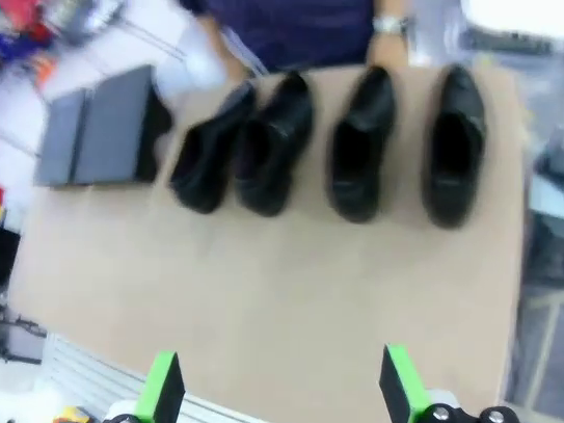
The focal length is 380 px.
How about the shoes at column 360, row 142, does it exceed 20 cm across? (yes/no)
no
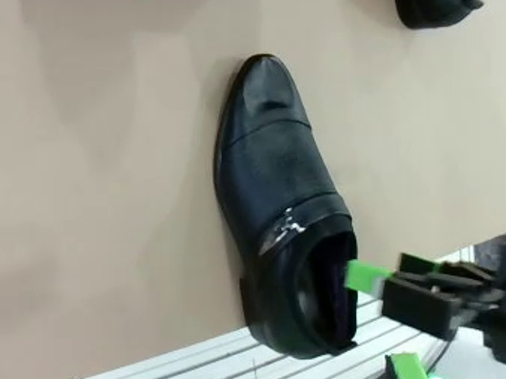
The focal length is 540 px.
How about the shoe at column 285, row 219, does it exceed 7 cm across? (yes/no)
yes
